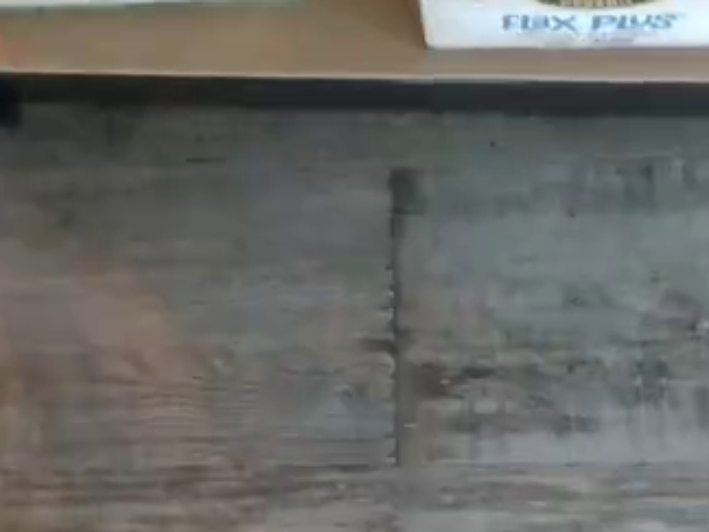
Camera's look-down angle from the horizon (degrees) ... 83
